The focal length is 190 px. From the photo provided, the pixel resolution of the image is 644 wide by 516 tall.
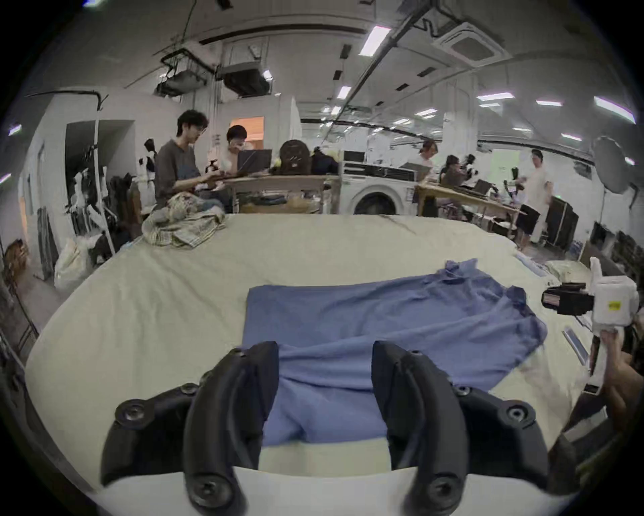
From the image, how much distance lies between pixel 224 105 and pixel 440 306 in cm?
699.9

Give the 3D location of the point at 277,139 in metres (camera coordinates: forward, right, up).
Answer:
(5.084, -1.374, 3.690)

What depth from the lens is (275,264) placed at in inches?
18.96

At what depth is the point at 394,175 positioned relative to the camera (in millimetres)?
1272

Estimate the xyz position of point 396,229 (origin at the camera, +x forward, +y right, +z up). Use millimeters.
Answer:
(811, 332, 131)

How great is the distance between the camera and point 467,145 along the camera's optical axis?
4.42m

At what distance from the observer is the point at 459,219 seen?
2.12 m

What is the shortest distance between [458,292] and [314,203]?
1.62 m

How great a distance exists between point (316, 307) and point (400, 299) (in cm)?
17.0

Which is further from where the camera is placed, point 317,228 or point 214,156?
point 214,156

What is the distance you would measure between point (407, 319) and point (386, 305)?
1.95 inches

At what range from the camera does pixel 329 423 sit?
167mm

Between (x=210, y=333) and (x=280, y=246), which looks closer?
(x=210, y=333)

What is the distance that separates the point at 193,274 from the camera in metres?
0.41

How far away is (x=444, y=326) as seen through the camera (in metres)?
0.29

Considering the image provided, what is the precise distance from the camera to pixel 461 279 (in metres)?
0.39

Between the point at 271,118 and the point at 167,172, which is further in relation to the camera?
the point at 271,118

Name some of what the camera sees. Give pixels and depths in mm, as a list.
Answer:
- shirt (382, 321): 310 mm
